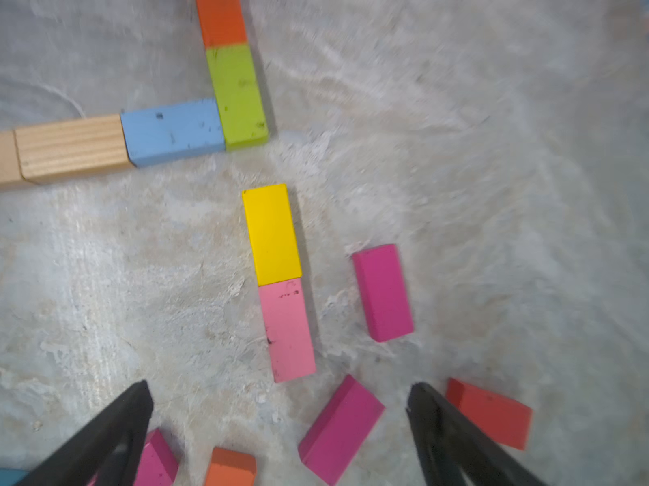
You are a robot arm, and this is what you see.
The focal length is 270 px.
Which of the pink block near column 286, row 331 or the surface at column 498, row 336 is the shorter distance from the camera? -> Closer: the pink block near column 286, row 331
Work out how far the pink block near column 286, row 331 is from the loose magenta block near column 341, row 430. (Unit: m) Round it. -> ~0.07 m
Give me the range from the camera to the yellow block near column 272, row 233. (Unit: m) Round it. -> It's 0.18 m away.
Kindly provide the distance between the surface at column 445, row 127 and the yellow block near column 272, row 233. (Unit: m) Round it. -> Estimated: 0.17 m.
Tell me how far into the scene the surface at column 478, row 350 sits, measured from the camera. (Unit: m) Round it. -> It's roughly 0.24 m from the lens.
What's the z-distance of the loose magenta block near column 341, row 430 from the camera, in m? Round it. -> It's about 0.18 m away.
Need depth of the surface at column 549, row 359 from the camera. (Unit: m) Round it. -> Roughly 0.26 m from the viewpoint.
